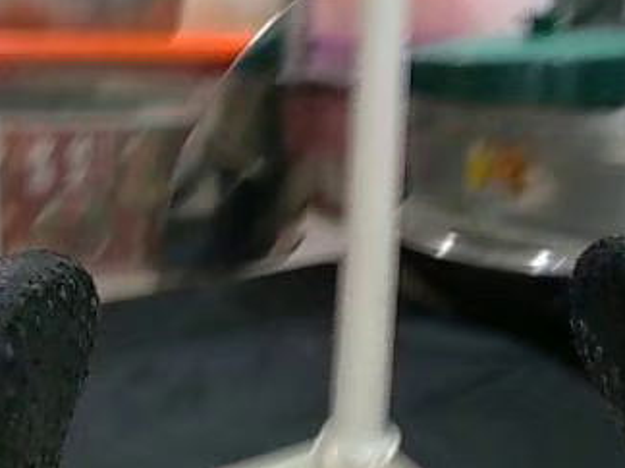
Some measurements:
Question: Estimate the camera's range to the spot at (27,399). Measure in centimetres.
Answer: That's 7.3 cm.

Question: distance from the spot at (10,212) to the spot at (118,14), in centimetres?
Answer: roughly 22.9 cm

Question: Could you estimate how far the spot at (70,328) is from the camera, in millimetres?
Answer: About 90 mm.

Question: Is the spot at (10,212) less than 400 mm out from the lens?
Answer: No.

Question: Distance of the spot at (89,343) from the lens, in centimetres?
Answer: 9.9 cm, roughly.

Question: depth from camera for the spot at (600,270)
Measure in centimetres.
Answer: It's 9.7 cm away.

